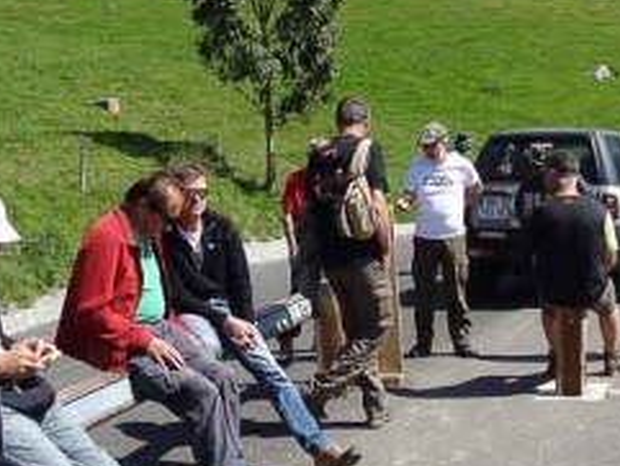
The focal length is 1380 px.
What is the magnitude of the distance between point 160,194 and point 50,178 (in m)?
16.0

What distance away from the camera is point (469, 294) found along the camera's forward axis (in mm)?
15580

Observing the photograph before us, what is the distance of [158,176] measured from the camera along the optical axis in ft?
23.5

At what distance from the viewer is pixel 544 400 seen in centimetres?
1006

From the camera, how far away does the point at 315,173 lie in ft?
31.1

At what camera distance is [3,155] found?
24.0 metres

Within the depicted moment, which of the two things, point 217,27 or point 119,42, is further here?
point 119,42

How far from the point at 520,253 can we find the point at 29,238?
679 centimetres

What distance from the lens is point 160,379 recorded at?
274 inches

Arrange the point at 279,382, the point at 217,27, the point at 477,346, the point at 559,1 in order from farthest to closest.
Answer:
the point at 559,1, the point at 217,27, the point at 477,346, the point at 279,382

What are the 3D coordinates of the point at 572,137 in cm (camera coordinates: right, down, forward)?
(282, -102, 1486)

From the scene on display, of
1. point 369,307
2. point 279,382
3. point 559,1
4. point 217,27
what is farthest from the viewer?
point 559,1

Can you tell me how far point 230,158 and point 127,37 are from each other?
17.1 m

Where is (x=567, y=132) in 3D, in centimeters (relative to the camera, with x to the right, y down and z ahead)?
(277, -108, 1488)

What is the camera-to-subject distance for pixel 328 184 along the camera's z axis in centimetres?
923

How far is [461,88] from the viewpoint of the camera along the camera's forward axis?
46175 millimetres

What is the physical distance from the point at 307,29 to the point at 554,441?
70.7 feet

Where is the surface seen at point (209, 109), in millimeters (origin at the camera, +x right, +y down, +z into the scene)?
(-2710, -3338, 37527)

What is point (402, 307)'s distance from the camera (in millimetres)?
14979

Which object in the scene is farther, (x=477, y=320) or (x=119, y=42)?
(x=119, y=42)

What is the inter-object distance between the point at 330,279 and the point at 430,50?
4267 cm

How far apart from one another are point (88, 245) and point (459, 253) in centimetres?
550

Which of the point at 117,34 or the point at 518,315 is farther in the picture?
the point at 117,34
